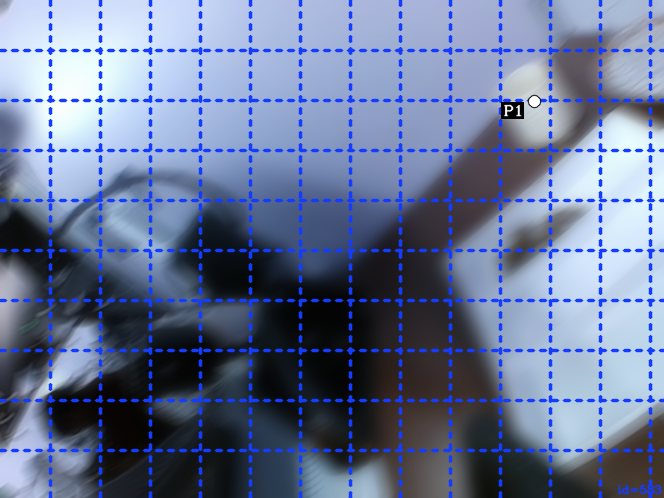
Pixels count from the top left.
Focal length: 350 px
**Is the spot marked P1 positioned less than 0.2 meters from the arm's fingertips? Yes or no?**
No.

